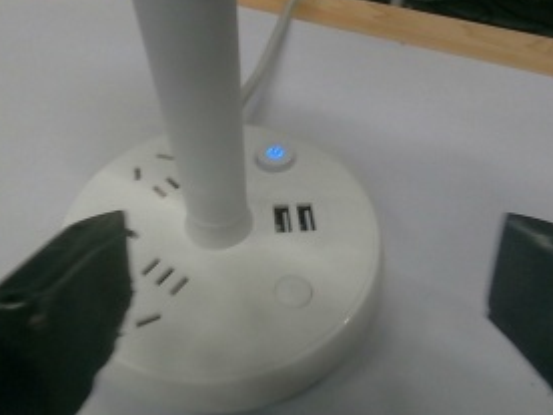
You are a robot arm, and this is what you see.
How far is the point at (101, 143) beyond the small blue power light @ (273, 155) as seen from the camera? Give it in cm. 5.0 centimetres
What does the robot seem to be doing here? It seems to be reaching toward the white device, perhaps to press a button or plug something in, though the exact task isn't clear.
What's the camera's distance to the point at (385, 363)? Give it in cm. 15.5 centimetres
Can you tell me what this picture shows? A round white base with power sockets, two USB ports, a blue-lit button and an upright white post sits on a pale surface, with dark gripper fingers at the left and right edges.
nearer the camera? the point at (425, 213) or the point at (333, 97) the point at (425, 213)
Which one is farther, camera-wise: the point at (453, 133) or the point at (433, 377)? the point at (453, 133)
